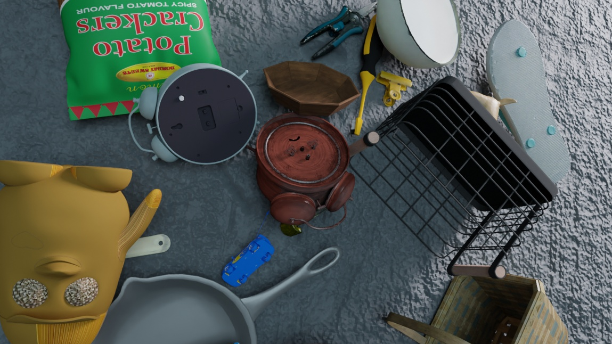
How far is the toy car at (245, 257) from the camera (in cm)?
64.2
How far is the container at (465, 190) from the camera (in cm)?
64.9
